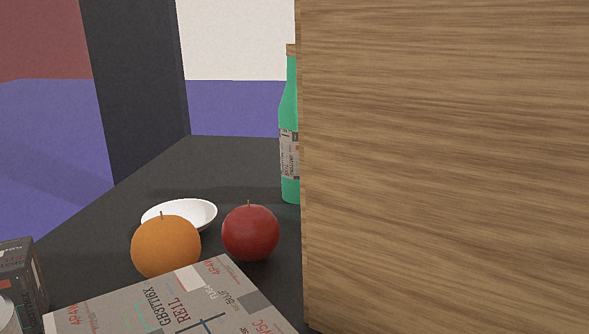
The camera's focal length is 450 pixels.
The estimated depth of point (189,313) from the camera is 362 millimeters.
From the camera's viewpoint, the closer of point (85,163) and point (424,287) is point (424,287).
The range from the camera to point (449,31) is 274 millimeters.
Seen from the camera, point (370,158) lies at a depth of 334 millimeters.
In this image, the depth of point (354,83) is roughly 322 millimeters.
